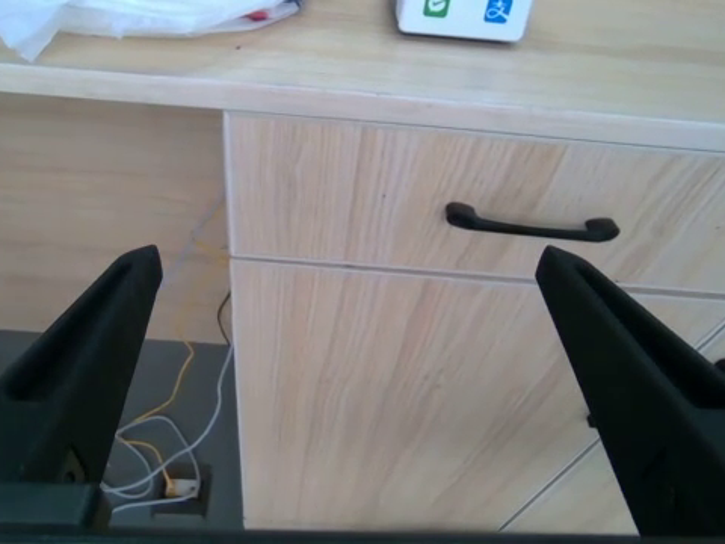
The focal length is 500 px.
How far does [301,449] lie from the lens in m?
0.658

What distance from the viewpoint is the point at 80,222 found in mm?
1017

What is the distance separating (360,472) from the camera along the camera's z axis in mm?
705

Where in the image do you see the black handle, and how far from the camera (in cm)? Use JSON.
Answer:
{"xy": [532, 227], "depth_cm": 37.0}

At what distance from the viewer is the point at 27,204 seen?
97.9cm

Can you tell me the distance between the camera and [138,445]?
1.114 metres

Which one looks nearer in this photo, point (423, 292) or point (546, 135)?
point (546, 135)

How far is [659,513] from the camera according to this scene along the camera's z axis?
9.0cm

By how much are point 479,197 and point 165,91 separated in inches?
8.59

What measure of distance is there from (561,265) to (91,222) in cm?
108.6

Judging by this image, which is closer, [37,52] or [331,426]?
[37,52]

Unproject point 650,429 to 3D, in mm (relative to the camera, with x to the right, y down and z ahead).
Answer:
(49, 27, 91)

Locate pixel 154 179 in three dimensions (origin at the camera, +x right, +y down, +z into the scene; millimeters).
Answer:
(-394, -176, 939)

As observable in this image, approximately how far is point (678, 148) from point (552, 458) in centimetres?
45.6

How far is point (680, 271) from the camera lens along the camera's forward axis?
1.392 ft

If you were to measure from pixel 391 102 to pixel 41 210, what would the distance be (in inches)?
37.51

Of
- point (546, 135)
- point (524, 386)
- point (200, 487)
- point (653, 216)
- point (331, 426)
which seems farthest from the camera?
point (200, 487)

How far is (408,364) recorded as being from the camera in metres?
0.514
